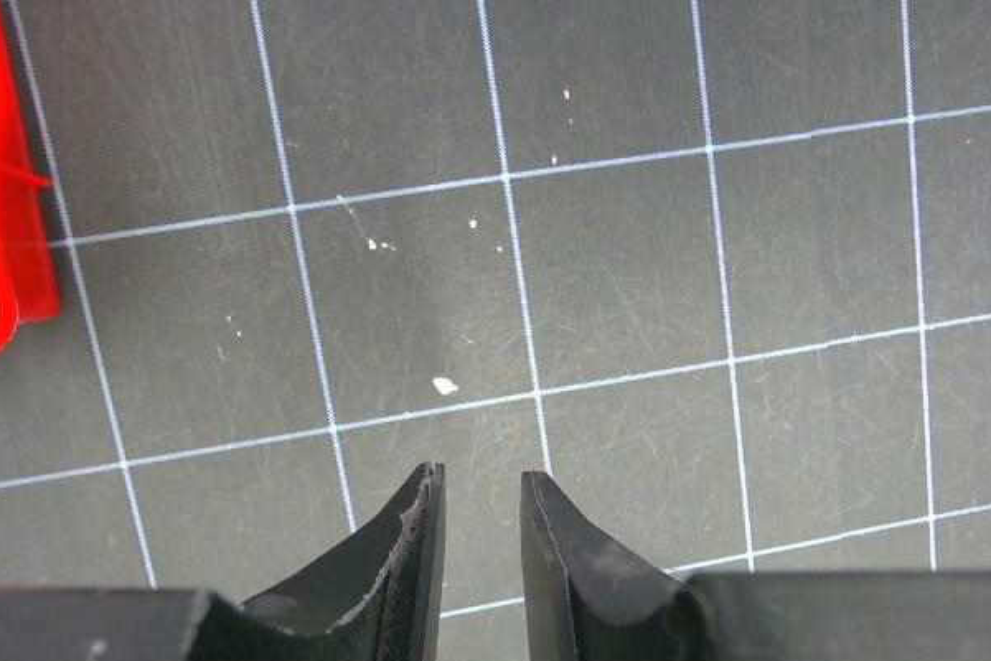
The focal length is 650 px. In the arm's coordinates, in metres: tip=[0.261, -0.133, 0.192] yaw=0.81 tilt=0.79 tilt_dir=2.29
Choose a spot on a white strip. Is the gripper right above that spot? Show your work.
White strip: pixel (53, 165)
Spot straight below the gripper: (453, 401)
Offset right in the image ≈ -0.184 m
Offset up in the image ≈ 0.112 m
Image right, in the arm's axes = (cos(yaw), sin(yaw)) = (cos(0.81), sin(0.81)) = (0.689, 0.724)
Image up, in the arm's axes = (-sin(yaw), cos(yaw)) = (-0.724, 0.689)
Move = offset right · image right + offset up · image up = -0.184 · (0.689, 0.724) + 0.112 · (-0.724, 0.689) = (-0.208, -0.056) m
Goal = tip + move = (0.261, -0.133) + (-0.208, -0.056) = (0.053, -0.189) m
Length of the move = √((-0.208)² + (-0.056)²) = 0.215 m
Lined up (within 0.02 m)? 0.215 ≥ 0.02, so no
